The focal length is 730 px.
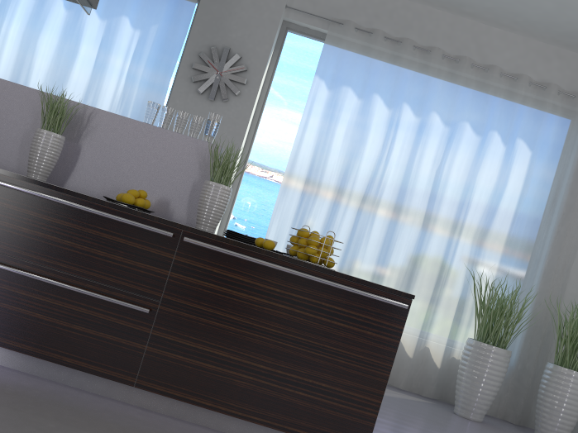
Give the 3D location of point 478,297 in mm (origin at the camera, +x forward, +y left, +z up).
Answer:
(6195, -1608, -692)

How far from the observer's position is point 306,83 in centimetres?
702

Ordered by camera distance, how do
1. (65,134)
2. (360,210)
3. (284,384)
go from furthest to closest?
1. (360,210)
2. (65,134)
3. (284,384)

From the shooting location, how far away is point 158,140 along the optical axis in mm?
3804

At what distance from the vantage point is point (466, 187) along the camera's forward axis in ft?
22.2

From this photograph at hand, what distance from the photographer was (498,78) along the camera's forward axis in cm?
683

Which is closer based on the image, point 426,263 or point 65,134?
point 65,134

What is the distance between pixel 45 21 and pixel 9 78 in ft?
2.07

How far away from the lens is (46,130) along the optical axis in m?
3.60

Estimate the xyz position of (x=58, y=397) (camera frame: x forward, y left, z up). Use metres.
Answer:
(3.07, 0.97, -0.76)

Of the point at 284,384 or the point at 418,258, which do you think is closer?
the point at 284,384

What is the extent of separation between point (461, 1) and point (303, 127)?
1802 mm

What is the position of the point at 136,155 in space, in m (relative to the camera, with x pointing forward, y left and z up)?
(3.80, 0.79, 0.31)

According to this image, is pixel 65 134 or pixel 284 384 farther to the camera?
pixel 65 134

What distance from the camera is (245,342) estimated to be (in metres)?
3.29

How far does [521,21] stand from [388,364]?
14.6ft

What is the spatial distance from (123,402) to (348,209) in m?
3.80

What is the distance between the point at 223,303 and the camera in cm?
329

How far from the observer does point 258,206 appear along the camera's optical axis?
6.95 m

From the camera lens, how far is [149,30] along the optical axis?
6.84 m

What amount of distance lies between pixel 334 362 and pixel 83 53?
15.2 feet

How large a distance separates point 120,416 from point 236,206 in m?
4.00

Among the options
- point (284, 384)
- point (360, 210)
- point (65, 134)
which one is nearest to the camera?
point (284, 384)
